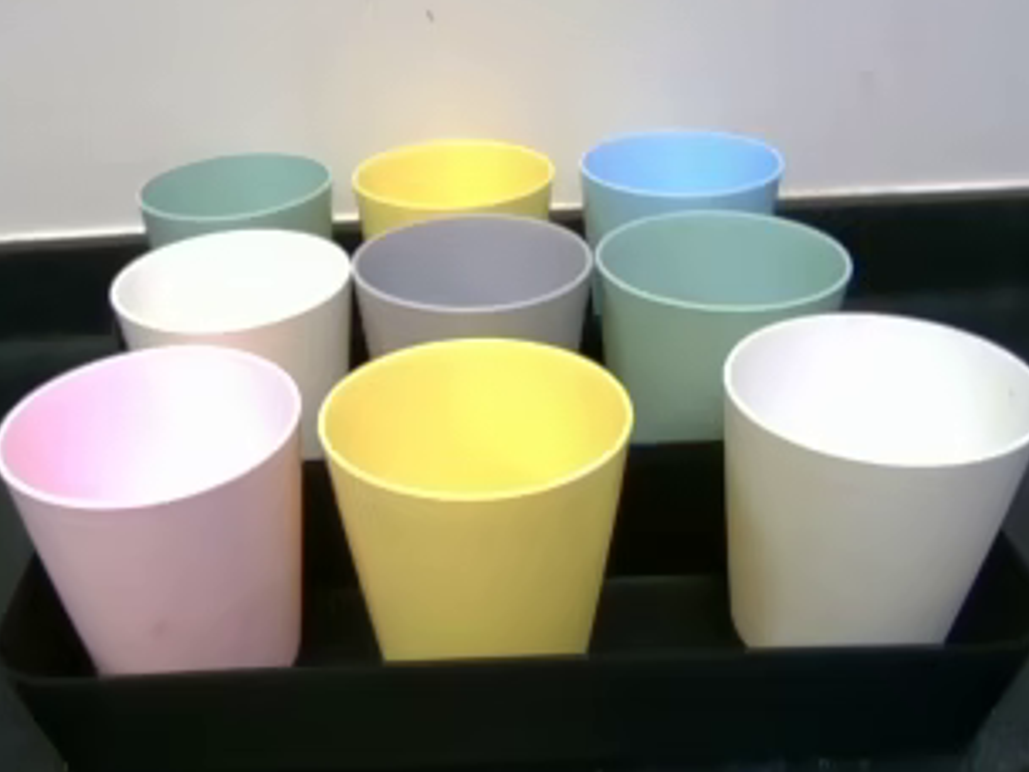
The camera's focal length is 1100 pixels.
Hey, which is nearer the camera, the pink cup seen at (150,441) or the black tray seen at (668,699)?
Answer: the black tray
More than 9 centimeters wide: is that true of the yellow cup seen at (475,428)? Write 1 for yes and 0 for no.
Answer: 0
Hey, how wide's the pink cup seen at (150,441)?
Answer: 6.8 centimeters
